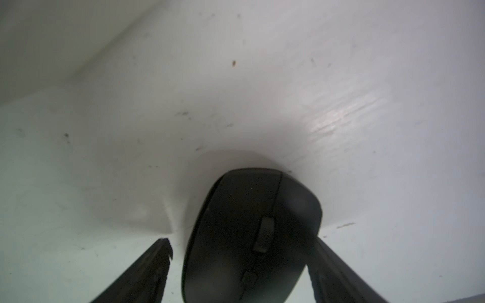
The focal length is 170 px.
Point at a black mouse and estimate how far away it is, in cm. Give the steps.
Position in the image: (245, 262)
Edges: (195, 222), (304, 264)
Apparent size = √((304 − 195)² + (264 − 222)²) = 117 px
True size ≈ 5.8 cm
Depth = focal length × true size / apparent size = 170 × 5.8 / 117 = 8.4 cm
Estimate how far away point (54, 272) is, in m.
0.125
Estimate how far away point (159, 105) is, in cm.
7.1
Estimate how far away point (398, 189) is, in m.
0.086
